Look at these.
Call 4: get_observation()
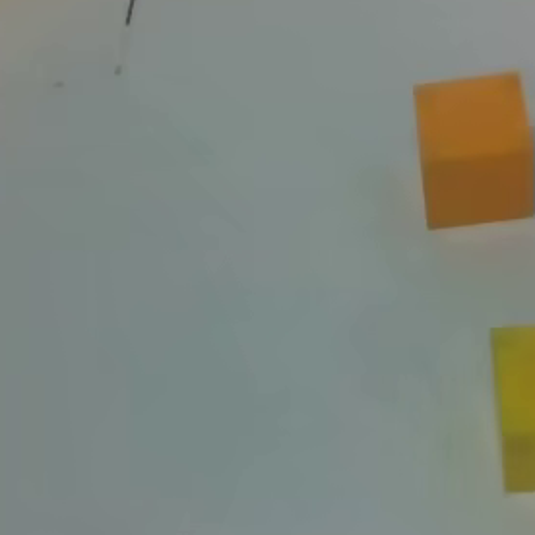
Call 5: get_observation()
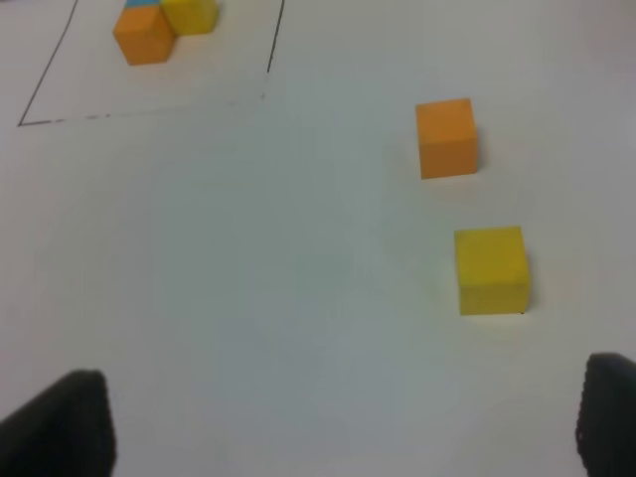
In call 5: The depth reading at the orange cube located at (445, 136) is 429 mm.
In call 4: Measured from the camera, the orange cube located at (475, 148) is 430 mm away.
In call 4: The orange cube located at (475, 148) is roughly 40 mm across.
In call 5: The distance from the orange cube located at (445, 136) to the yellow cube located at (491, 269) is 116 mm.
